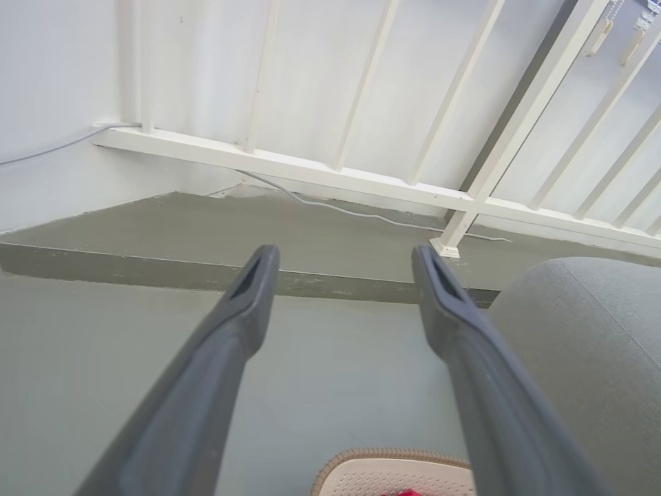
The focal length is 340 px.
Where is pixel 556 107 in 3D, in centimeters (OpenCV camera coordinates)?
(63.3, -39.2, 90.7)

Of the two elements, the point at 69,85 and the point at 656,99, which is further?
the point at 656,99

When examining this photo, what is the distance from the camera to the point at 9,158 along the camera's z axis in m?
0.50

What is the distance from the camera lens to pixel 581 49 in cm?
71.9

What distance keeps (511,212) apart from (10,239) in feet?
3.60

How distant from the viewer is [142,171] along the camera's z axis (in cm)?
71.6

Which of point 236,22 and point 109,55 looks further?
point 236,22

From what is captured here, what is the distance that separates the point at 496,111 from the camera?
94.8 cm

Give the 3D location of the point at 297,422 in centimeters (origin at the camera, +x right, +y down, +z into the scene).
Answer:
(-5.5, 28.5, 55.3)

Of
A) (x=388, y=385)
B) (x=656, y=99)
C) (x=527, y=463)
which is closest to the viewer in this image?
(x=527, y=463)

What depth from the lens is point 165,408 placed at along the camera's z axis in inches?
2.45

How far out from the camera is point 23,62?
446 mm

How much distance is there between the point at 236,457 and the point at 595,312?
1.907ft

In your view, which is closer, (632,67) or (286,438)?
(286,438)

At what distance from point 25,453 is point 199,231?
44.8 cm

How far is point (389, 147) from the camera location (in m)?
0.99

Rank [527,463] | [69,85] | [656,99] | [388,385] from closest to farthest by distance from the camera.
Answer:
[527,463]
[69,85]
[388,385]
[656,99]

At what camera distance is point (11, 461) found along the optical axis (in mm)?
406

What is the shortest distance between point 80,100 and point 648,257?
1.75 meters

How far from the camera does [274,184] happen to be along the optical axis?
92.8 centimetres

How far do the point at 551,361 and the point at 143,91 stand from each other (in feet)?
2.73

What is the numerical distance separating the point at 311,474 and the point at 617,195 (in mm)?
1149

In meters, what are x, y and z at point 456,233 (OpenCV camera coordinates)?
(0.344, -0.041, 0.912)
